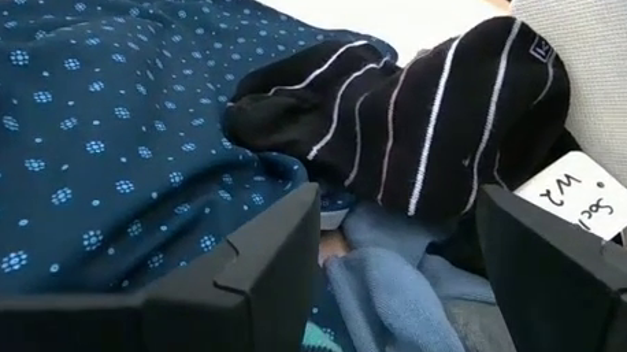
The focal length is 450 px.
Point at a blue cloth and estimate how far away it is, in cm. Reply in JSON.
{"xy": [393, 281], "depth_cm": 15.9}
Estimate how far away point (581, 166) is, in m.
0.183
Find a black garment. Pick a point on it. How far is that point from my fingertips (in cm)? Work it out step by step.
Where the fingertips would meet: at (405, 204), depth ≈ 10.9 cm
Black garment: at (429, 129), depth ≈ 16.5 cm
Ahead = object depth - fingertip depth = 16.5 - 10.9 = 5.6 cm
Right of the fingertips ≈ 1.4 cm
Down from the fingertips ≈ -1.8 cm
Straight-line distance = √(ahead² + right² + down²) = √(5.6² + 1.4² + (-1.8)²) = 6.0 cm
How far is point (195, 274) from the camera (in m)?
0.062
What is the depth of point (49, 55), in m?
0.150
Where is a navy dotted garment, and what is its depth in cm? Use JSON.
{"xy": [92, 185], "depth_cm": 12.2}
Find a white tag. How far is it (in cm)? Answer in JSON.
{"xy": [572, 189], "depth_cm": 17.5}
